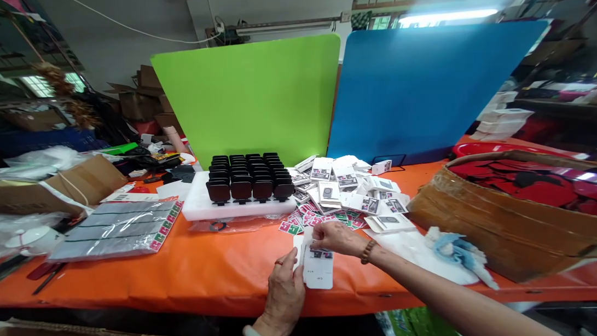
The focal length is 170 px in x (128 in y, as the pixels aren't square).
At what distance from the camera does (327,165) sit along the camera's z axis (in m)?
0.63

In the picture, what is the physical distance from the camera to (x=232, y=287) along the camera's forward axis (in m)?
0.35

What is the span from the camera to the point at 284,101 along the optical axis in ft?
2.14

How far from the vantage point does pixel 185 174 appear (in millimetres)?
827

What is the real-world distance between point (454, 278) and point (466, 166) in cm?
33.3

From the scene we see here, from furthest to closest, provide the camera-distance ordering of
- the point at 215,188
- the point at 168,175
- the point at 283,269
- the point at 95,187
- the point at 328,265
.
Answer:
the point at 168,175, the point at 95,187, the point at 215,188, the point at 328,265, the point at 283,269

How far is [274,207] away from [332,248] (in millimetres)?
275

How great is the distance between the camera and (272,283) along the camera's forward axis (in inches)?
10.33

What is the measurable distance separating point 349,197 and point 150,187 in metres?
0.89

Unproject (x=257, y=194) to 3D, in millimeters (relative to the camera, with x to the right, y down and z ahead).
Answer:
(-126, 108, 515)

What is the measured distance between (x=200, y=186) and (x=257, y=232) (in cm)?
28.6

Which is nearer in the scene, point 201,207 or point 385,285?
point 385,285

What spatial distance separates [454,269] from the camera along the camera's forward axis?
417 mm

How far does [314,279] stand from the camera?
337mm

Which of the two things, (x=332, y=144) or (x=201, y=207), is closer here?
(x=201, y=207)

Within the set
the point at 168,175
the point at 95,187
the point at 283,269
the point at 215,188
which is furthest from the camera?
the point at 168,175

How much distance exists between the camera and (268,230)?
508 millimetres

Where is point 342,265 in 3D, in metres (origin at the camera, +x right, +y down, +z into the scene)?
(0.104, 0.314, 0.415)

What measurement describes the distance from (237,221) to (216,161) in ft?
0.93

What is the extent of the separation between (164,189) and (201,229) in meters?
0.40

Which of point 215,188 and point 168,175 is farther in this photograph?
point 168,175

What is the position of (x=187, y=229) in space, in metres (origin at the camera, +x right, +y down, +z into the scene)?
(-0.355, 0.261, 0.487)

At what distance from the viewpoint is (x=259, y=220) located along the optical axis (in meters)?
0.54
